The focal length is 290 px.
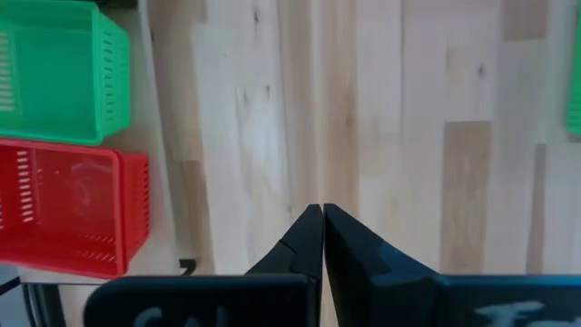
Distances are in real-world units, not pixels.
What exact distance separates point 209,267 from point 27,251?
179 mm

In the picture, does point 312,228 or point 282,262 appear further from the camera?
point 312,228

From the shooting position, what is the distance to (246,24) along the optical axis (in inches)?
12.17

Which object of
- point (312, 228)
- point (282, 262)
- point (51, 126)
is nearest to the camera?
point (282, 262)

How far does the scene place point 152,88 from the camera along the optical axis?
0.291 m

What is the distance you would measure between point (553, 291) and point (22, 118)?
0.413m

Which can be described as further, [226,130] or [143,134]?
[226,130]

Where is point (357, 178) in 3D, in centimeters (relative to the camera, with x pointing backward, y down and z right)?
(-32.3, 1.3, 7.0)

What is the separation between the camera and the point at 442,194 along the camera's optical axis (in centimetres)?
31.4

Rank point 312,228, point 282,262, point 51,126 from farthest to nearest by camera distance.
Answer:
point 51,126, point 312,228, point 282,262

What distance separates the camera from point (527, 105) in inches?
11.37

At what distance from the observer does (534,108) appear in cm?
28.8

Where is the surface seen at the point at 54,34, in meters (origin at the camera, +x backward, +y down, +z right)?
(-0.291, -0.131, -0.240)

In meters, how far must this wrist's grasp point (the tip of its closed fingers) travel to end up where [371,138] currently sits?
0.222

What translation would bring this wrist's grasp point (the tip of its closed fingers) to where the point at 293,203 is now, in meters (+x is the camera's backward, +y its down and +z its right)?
(-0.227, 0.024, -0.010)

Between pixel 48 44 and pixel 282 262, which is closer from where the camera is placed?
pixel 282 262

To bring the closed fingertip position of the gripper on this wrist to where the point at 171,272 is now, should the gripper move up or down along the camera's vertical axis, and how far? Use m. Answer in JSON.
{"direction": "down", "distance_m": 0.099}

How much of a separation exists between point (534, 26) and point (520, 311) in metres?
0.347

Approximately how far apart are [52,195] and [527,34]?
514 mm

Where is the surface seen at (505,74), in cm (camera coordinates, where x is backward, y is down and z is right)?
(-28.7, -9.0, 20.9)

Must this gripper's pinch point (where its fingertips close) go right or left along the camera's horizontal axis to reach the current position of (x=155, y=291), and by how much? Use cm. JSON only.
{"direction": "left", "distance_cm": 2.7}

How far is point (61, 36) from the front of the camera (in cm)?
29.1

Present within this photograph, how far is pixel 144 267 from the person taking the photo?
1.074ft

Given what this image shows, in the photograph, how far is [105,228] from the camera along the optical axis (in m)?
0.315

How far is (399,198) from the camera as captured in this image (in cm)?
32.0

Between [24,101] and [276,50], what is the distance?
0.869 feet

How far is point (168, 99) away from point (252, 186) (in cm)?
13.8
